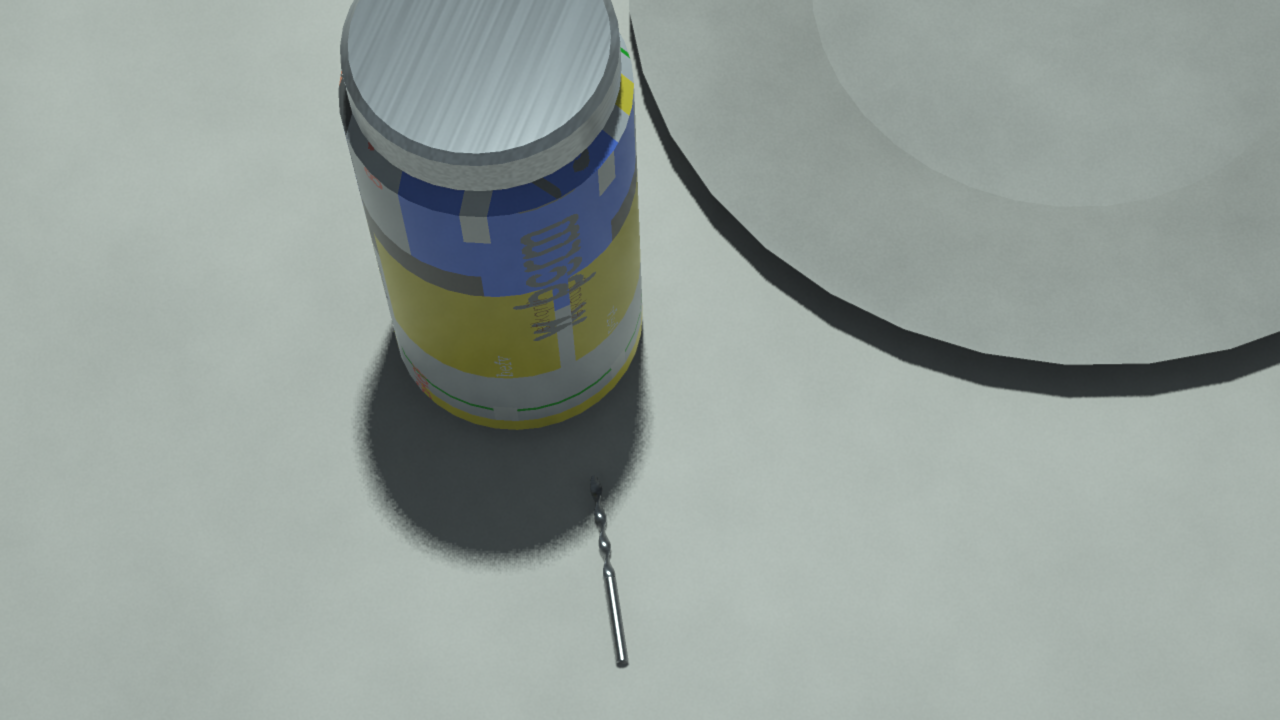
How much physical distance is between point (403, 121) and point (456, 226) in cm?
3.0

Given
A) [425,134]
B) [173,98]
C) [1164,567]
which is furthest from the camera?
[173,98]

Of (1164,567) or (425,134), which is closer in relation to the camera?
(425,134)

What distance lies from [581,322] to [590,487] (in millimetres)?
60

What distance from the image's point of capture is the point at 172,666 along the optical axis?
61.9 cm

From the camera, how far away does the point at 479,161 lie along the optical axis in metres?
0.517

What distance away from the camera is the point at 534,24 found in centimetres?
53.0

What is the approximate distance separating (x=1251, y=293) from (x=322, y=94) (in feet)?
0.879

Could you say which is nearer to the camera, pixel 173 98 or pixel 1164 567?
pixel 1164 567

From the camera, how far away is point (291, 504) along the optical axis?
2.092 ft

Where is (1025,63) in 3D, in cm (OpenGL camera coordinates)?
(11.1, 8.5, -68.8)

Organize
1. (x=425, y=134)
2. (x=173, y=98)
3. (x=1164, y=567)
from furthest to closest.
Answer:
(x=173, y=98) > (x=1164, y=567) > (x=425, y=134)

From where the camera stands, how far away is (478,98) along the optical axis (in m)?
0.523

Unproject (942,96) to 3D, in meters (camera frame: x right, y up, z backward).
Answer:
(0.087, 0.075, -0.684)

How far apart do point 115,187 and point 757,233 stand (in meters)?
0.184

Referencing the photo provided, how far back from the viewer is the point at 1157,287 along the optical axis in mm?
648

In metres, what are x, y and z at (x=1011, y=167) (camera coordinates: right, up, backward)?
(0.105, 0.054, -0.673)

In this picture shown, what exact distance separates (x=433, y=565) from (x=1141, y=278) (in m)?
0.206

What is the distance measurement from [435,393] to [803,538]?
105 millimetres

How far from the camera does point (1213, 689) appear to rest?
0.611 m

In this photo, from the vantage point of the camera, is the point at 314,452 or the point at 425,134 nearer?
the point at 425,134

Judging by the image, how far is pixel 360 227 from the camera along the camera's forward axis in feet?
2.209

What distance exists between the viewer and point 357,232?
673 millimetres
